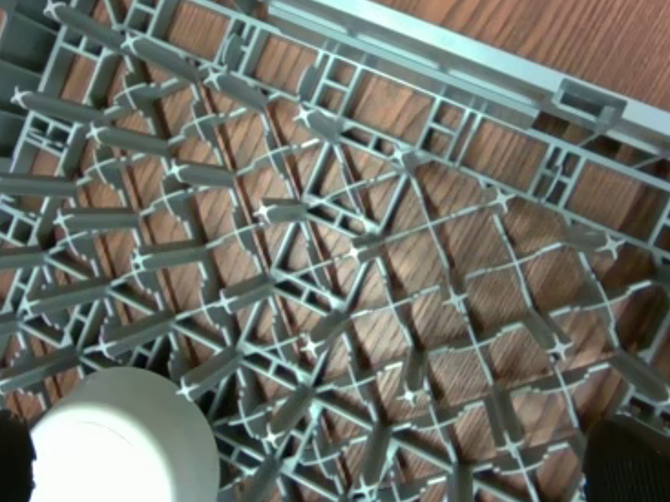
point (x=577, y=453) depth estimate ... 354 mm
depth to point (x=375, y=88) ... 378 mm
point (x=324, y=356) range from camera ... 388 mm
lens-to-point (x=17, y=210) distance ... 415 mm
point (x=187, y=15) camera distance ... 393 mm
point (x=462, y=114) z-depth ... 364 mm
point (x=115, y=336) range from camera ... 389 mm
